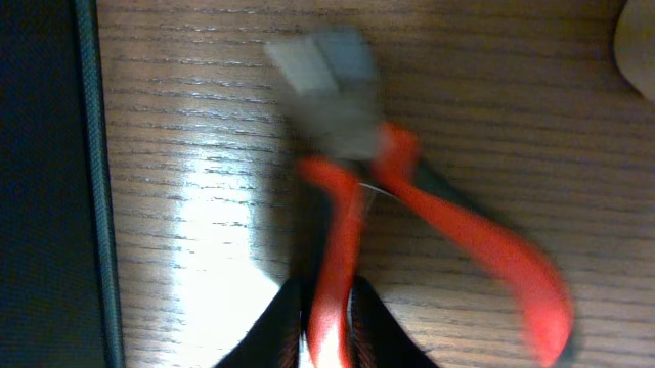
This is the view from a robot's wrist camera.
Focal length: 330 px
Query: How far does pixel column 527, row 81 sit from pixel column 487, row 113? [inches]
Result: 0.4
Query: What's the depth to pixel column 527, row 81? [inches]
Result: 3.0
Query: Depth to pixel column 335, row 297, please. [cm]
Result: 9.2
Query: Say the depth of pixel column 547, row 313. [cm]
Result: 9.6
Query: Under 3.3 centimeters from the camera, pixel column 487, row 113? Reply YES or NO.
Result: NO
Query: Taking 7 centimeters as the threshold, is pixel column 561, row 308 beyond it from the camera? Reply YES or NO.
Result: YES
